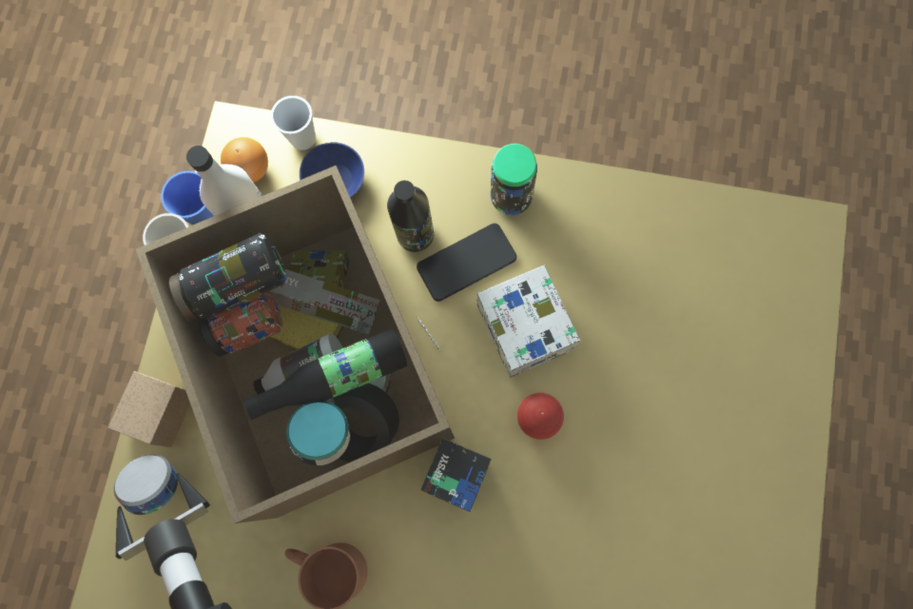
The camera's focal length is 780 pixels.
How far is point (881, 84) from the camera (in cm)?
203.6
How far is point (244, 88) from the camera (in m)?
2.087
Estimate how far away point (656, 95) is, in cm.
204.7
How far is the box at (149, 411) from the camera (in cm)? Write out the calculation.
Physical span ~ 9.2 cm
Endpoints: (139, 440), (162, 380)
Apparent span = sqrt((162 - 139)**2 + (440 - 380)**2) = 64 px
Distance = focal length * physical span / apparent span = 780 * 9.2 / 64 = 112.1 cm
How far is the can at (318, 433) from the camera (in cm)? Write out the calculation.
Physical span ~ 8.8 cm
Endpoints: (306, 403), (330, 462)
Apparent span = sqrt((330 - 306)**2 + (462 - 403)**2) = 64 px
Distance = focal length * physical span / apparent span = 780 * 8.8 / 64 = 107.3 cm
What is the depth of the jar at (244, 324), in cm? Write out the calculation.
Physical span ~ 11.0 cm
Endpoints: (206, 341), (279, 310)
Apparent span = sqrt((279 - 206)**2 + (341 - 310)**2) = 79 px
Distance = focal length * physical span / apparent span = 780 * 11.0 / 79 = 108.6 cm
